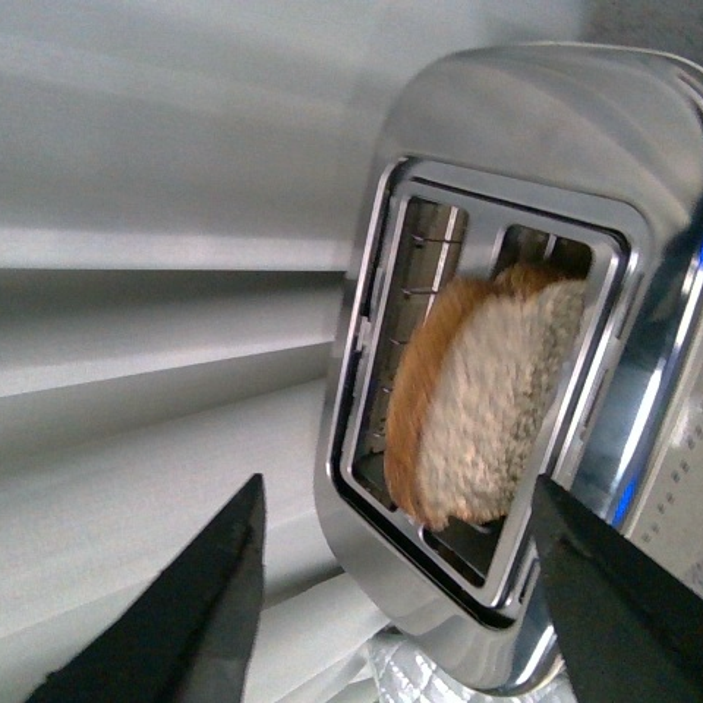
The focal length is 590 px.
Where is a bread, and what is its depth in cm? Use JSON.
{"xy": [484, 397], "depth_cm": 20.3}
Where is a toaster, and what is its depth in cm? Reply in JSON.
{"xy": [661, 292], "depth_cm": 16.8}
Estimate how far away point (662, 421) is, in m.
0.178
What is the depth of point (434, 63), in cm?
22.8
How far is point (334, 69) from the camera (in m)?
0.323
